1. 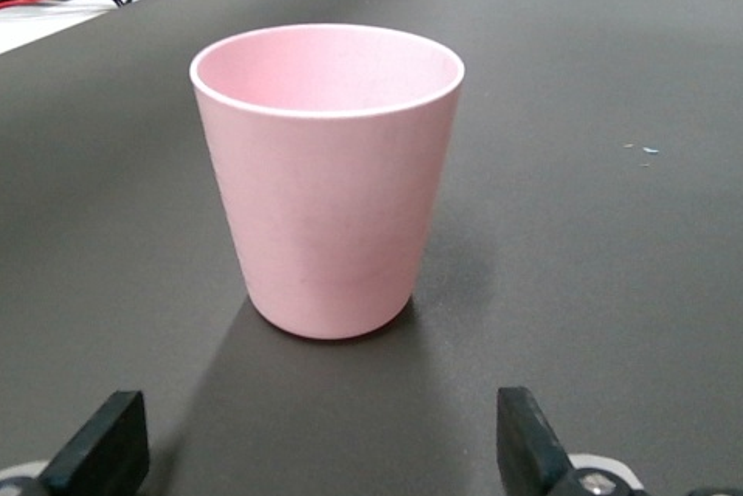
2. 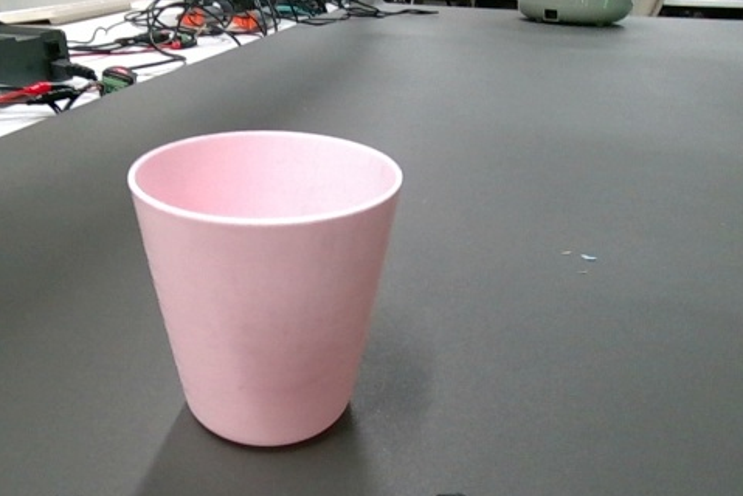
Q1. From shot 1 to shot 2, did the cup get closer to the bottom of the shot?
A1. yes

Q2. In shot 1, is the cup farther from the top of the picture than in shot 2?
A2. no

